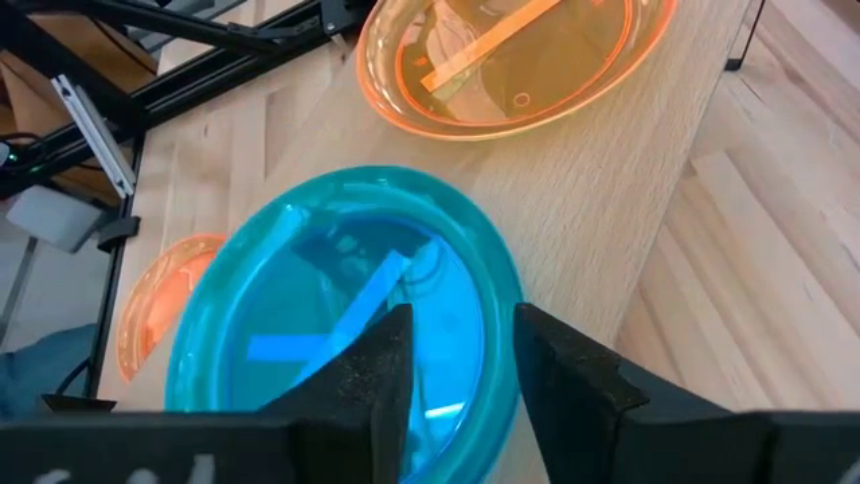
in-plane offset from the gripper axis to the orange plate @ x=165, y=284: 28.1 cm left, 14.1 cm down
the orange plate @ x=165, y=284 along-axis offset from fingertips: 31.1 cm
